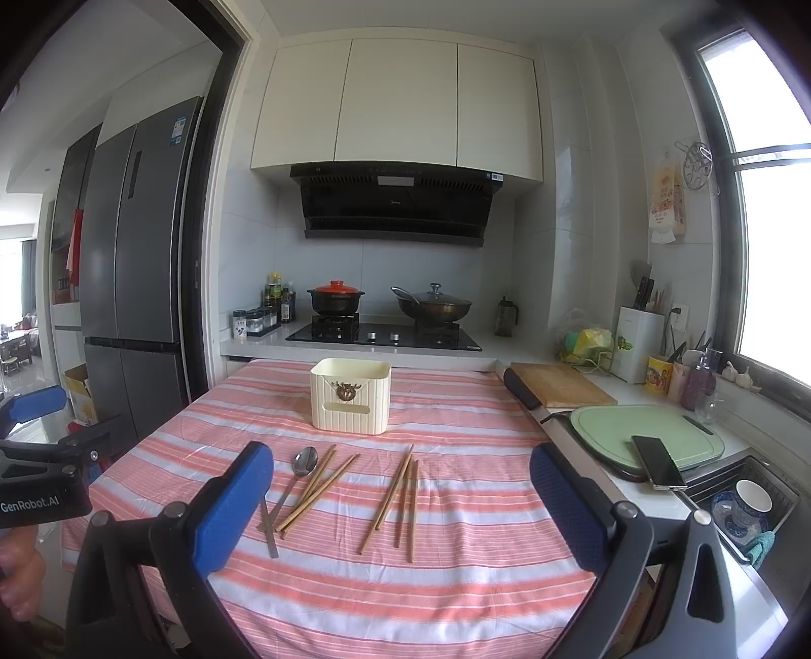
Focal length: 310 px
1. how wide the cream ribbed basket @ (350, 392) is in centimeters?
16.2 cm
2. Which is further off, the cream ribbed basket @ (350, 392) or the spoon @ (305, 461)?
the cream ribbed basket
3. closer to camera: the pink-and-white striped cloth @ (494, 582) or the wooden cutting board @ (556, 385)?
the pink-and-white striped cloth
